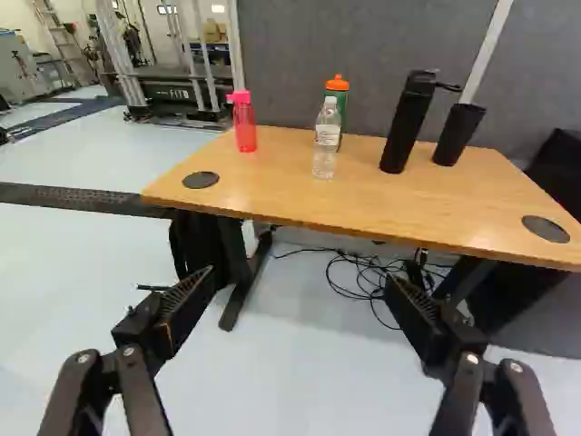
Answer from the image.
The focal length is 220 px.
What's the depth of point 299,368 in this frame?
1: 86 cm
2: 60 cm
1
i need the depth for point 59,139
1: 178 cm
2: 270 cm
2
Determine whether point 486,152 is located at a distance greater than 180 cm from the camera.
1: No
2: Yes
1
